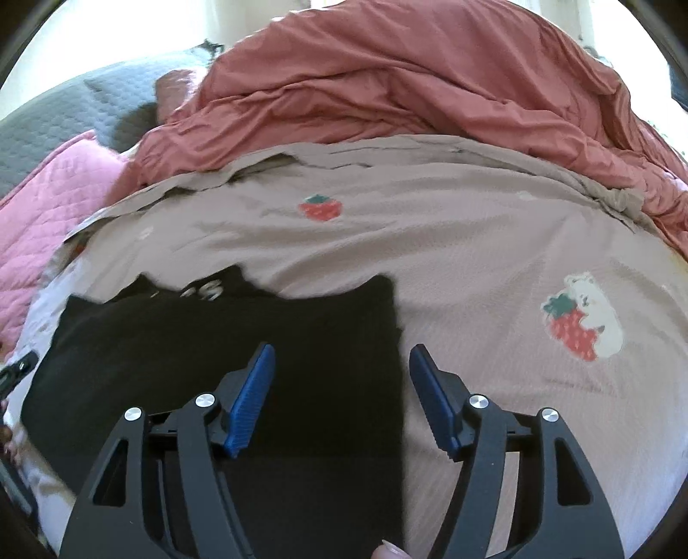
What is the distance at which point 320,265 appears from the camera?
0.235 m

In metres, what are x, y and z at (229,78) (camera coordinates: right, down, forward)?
(-0.232, -0.425, 0.388)

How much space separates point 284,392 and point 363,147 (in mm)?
371

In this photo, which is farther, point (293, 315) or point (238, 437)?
point (293, 315)

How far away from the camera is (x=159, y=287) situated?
9.65 inches

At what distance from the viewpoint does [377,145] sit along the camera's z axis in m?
0.373

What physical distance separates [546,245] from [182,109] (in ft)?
3.035

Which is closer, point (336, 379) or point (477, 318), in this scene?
point (336, 379)

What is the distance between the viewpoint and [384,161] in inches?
14.27

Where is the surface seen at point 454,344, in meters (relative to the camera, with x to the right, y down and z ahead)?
(0.079, 0.043, 0.169)

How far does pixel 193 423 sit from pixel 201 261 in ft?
0.811

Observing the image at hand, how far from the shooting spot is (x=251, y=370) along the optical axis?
9.6 centimetres

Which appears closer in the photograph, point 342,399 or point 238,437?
point 238,437

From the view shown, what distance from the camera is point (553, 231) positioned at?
0.737 ft

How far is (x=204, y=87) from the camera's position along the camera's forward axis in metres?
0.433

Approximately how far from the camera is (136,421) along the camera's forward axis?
0.057 metres

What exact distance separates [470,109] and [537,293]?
1.062 ft
